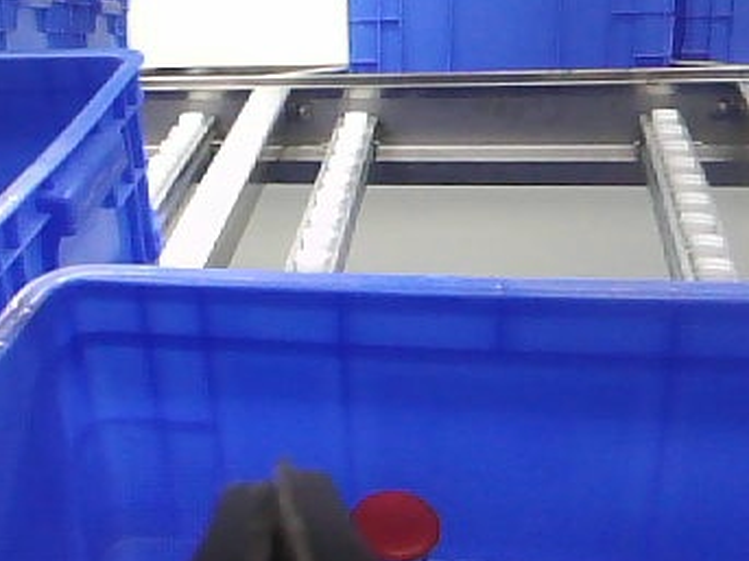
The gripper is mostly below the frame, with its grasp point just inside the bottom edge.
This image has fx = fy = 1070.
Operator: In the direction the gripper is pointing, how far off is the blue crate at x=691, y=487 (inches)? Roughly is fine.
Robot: 12 inches
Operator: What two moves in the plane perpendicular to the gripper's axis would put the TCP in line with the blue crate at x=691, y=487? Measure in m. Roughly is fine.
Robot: 0.19 metres right, 0.18 metres down
